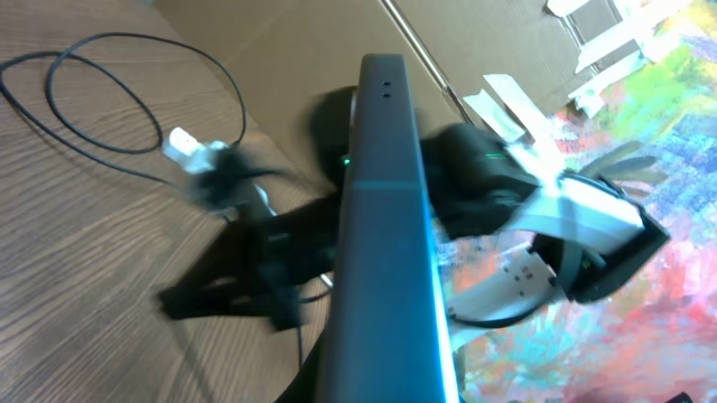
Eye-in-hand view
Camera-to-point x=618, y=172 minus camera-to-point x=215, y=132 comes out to 8.7 inches.
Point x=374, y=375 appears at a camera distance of 2.0 inches.
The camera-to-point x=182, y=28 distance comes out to 34.7 inches.
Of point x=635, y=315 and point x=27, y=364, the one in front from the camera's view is point x=27, y=364.
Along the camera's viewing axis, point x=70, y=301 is 12.9 inches out.
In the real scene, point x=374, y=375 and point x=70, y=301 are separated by 15.3 inches, point to point.
